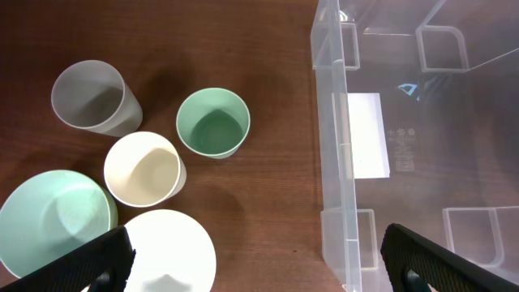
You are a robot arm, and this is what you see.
**Question:** If I nudge the green cup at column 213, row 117 horizontally to increase its separation from the gripper, does it move right or left?
(A) right
(B) left
**Answer:** B

**Question:** Tapping the pale green bowl at column 58, row 212 on its left edge sends it which way, toward the centre or away from the centre of the image?
(A) toward the centre
(B) away from the centre
**Answer:** A

**Question:** Which side of the pale green bowl at column 58, row 212 would you tap to send it toward the middle of the picture, right or left?
(A) right
(B) left
**Answer:** B

